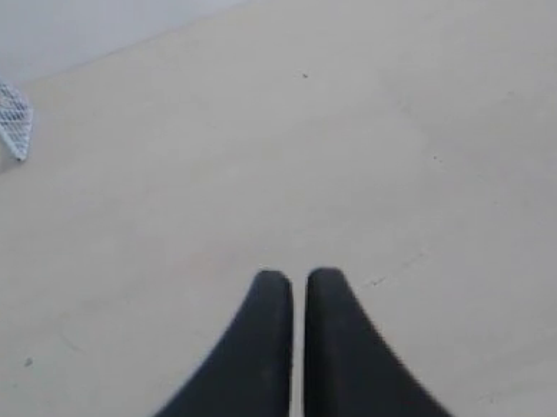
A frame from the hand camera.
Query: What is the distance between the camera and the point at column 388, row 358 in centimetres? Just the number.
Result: 9.0
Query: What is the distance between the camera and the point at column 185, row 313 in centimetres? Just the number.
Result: 38.9
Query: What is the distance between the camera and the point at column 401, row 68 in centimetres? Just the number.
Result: 50.2
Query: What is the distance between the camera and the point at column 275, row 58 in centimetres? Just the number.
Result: 57.2
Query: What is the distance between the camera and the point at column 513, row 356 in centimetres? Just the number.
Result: 30.7
